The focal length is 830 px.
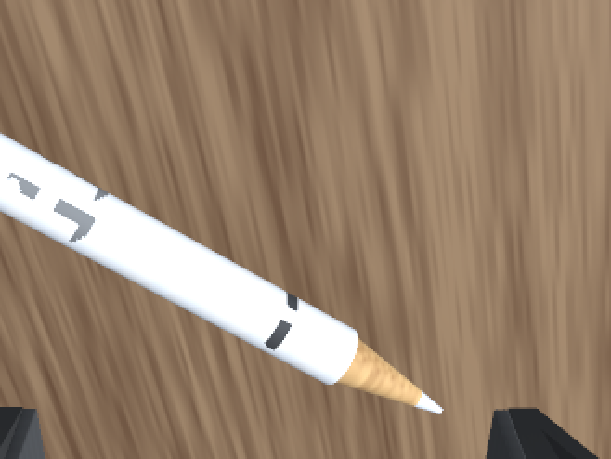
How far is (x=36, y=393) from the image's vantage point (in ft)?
0.345

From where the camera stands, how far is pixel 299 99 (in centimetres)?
8.7

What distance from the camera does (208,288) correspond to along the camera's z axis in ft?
0.295

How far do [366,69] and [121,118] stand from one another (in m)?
0.026

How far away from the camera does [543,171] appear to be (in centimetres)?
9.2

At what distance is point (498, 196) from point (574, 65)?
0.016 metres

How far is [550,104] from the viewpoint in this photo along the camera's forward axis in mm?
88

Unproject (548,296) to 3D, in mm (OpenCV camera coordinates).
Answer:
(29, 8, 99)

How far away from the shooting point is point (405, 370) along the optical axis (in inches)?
4.11

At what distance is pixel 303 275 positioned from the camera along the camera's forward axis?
9.7 centimetres

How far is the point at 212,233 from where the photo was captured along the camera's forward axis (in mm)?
94

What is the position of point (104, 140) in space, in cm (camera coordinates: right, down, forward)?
(-2.2, -1.0, 8.8)

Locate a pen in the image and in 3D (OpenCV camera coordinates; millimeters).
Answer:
[84,218], at (-23, -1, 85)
